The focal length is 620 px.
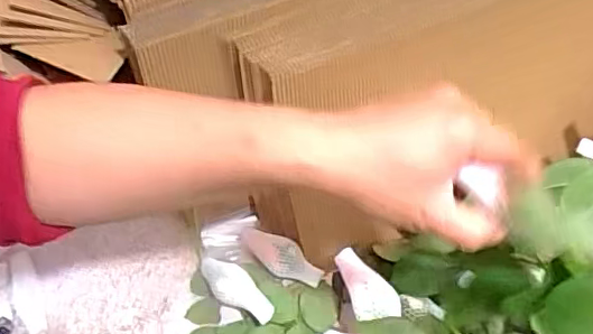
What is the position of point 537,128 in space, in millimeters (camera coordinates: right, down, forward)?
(250, -40, 652)

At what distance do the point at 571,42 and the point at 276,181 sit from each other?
1.275 ft

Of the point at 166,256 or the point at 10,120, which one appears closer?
the point at 10,120

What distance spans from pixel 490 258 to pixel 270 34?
22.5cm

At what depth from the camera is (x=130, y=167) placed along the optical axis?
344 millimetres

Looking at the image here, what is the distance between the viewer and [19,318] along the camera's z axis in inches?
21.23

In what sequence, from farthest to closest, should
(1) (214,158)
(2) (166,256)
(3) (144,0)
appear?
(2) (166,256)
(3) (144,0)
(1) (214,158)

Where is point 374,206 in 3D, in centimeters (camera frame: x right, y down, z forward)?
(4.1, 2.1, 33.0)

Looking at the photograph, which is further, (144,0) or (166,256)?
(166,256)

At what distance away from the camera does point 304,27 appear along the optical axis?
482mm

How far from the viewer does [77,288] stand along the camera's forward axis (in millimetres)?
566

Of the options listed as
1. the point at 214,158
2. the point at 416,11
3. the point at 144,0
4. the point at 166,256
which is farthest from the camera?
the point at 166,256

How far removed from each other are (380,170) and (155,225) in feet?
1.114

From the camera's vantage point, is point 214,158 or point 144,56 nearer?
point 214,158

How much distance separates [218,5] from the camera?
1.516 ft

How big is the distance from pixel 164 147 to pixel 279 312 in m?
0.263

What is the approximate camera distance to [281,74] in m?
0.470

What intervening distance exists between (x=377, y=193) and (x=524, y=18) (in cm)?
30.5

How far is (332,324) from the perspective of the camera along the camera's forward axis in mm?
561

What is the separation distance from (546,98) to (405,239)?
0.666 ft

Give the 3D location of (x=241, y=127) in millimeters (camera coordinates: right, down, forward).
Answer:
(-29, -21, 330)

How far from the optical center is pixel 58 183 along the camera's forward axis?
0.350 meters

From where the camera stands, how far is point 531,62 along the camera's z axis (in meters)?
0.593
